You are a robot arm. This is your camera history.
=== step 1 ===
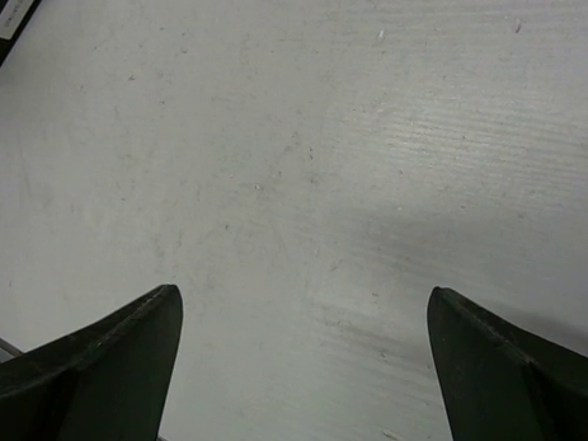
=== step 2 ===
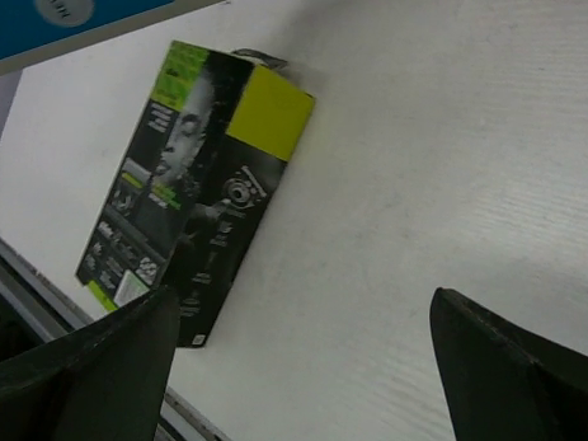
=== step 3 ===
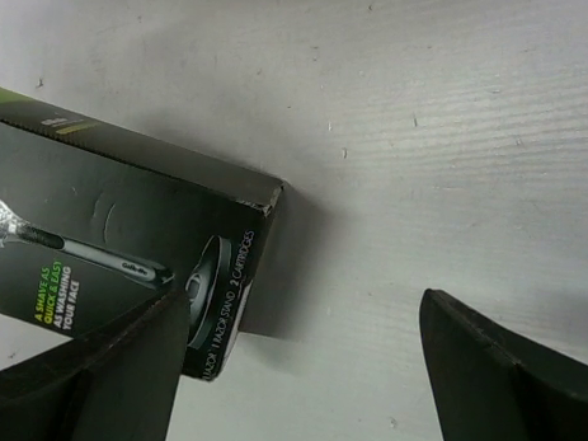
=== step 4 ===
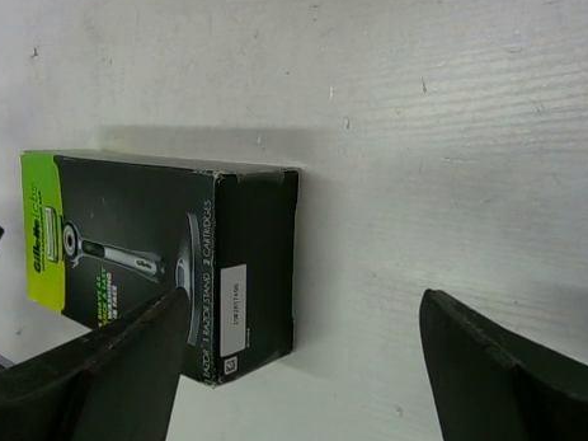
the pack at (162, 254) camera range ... 0.230 metres
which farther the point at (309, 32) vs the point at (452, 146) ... the point at (309, 32)
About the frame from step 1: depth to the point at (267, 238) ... 0.236 metres
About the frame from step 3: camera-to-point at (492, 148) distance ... 0.201 metres
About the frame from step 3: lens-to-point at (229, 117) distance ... 0.289 metres
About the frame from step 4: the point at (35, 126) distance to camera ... 0.412 metres
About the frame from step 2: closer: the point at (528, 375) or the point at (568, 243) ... the point at (528, 375)
